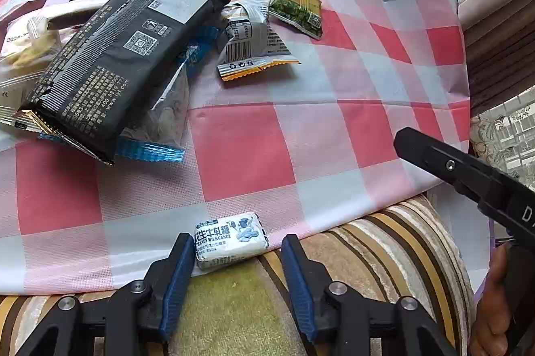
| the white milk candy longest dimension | 34mm. |
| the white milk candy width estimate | 22mm. |
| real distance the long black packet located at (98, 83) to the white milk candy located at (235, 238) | 98mm. |
